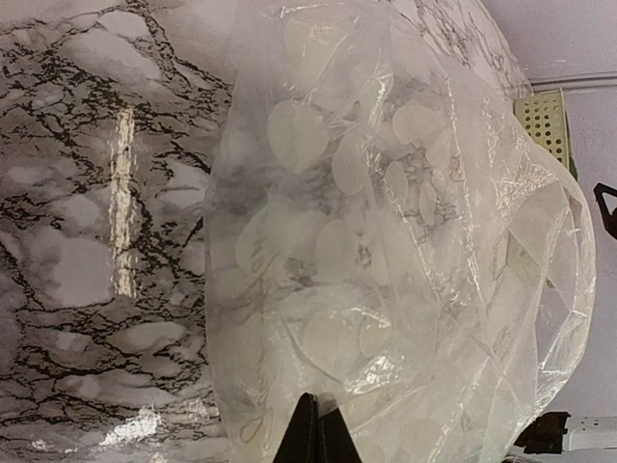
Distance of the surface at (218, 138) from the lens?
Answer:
The camera is 10.9 centimetres from the surface at (218, 138).
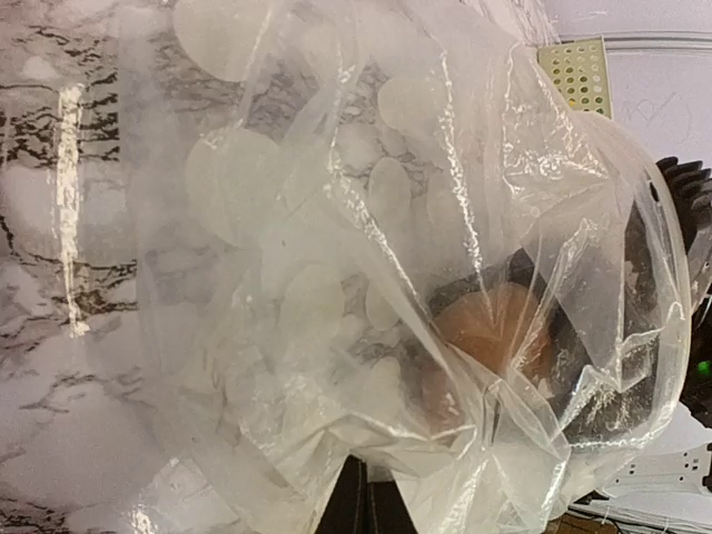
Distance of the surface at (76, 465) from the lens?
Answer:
The camera is 6.2 centimetres from the surface at (76, 465).
